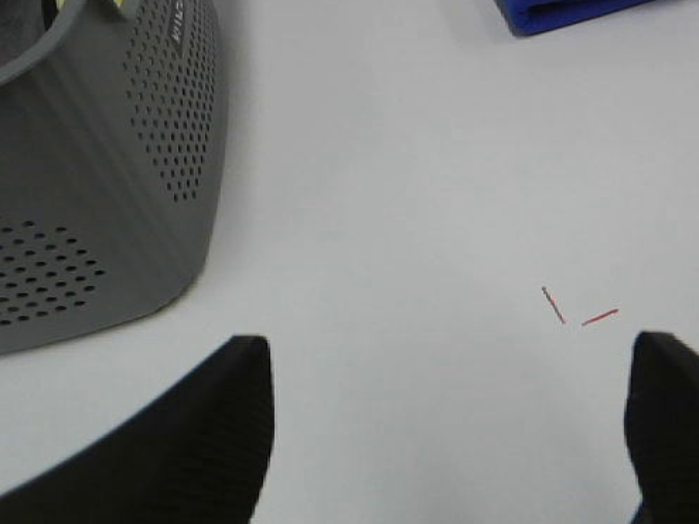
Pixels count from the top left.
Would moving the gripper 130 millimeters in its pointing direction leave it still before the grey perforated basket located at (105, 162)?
yes
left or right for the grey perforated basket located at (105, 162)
left
